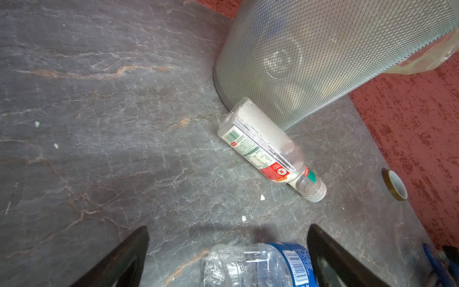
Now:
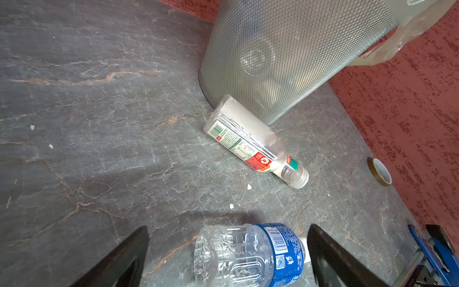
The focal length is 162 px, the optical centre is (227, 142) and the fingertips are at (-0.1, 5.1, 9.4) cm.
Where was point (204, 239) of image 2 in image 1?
[216, 257]
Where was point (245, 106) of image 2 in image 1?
[263, 111]
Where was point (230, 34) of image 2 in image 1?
[254, 31]
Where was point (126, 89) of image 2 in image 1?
[138, 85]
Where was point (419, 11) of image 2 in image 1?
out of view
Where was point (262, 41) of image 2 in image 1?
[292, 42]
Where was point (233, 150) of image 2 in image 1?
[247, 157]
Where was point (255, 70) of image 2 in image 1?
[279, 73]
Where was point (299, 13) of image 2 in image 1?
[340, 13]
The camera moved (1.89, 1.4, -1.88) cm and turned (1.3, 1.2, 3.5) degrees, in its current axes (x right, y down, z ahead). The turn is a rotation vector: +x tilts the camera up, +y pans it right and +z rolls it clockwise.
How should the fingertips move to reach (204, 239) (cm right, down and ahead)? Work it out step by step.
In image 1: (216, 257)
Lens distortion: small
With the camera's turn undone = (216, 257) rotated by (-1.3, -1.2, -3.5) degrees = (220, 263)
Shift in y = 263 − 239 = 24 px
Pixels from centre = 263 − 142 = 121 px
Depth = (focal length × move down − pixels from centre × move ahead) ÷ shift = (162 × 1.4 − 121 × (-1.88)) ÷ 24 = (226.8 − (-227.48)) ÷ 24 = 454.28 ÷ 24 = 18.9 cm
Right of the camera ≈ -2.8 cm
Down from the camera ≈ 10.6 cm
Offset = (right, down, depth) − fingertips = (-2.8, 10.6, 18.9) − (-0.1, 5.1, 9.4) = (-2.7, 5.5, 9.5) cm
Between the fingers? no
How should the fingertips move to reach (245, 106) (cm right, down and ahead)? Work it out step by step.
In image 1: (263, 111)
Lens distortion: small
With the camera's turn undone = (263, 111) rotated by (-1.3, -1.2, -3.5) degrees = (257, 113)
Shift in x = 257 − 245 = 12 px
Pixels from centre = 257 − 227 = 30 px
Depth = (focal length × move right − pixels from centre × move ahead) ÷ shift = (162 × 1.89 − 30 × (-1.88)) ÷ 12 = (306.18 − (-56.4)) ÷ 12 = 362.58 ÷ 12 = 30.2 cm
Right of the camera ≈ 3.3 cm
Down from the camera ≈ -6.3 cm
Offset = (right, down, depth) − fingertips = (3.3, -6.3, 30.2) − (-0.1, 5.1, 9.4) = (3.4, -11.4, 20.8) cm
Between the fingers? no
